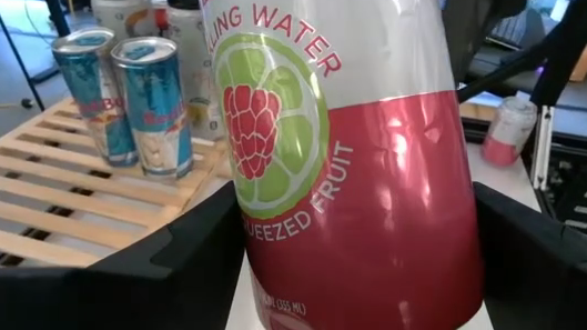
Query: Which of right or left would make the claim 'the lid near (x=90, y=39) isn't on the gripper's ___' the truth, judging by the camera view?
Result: right
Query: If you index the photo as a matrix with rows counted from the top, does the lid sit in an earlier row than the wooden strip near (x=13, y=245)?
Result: yes
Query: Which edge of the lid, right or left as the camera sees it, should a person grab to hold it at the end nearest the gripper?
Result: right
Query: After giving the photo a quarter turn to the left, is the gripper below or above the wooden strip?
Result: above
